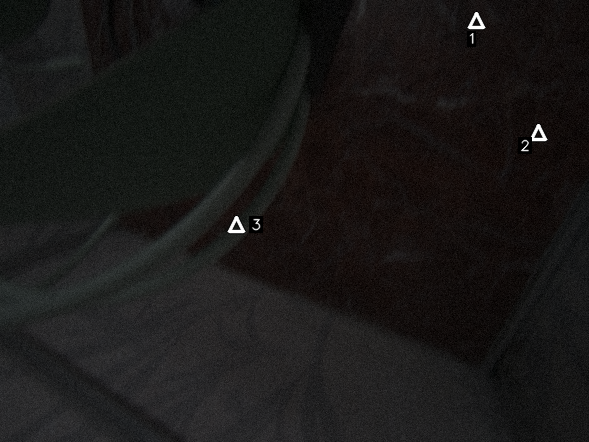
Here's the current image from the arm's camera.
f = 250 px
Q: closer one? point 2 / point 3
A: Point 3.
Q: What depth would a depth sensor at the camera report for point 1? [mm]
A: 364 millimeters.
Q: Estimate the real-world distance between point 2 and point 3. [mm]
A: 509 millimeters.
